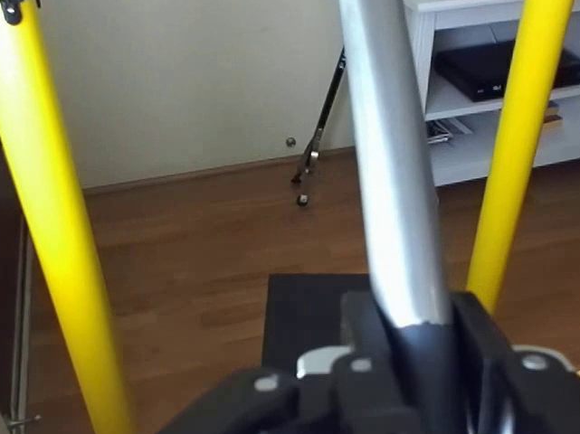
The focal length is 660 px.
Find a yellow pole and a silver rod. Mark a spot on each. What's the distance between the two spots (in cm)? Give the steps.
Yellow pole: at (5, 43), depth ≈ 57.4 cm
Silver rod: at (400, 203), depth ≈ 15.6 cm
Gap in the image plane ≈ 32.3 cm
Depth gap = 57.4 - 15.6 = 41.8 cm
Total distance = √(gap in the image plane² + depth gap²) = √(32.3² + 41.8²) = 52.8 cm
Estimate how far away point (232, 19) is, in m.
1.81
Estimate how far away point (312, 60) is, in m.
1.95
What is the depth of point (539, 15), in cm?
86.1
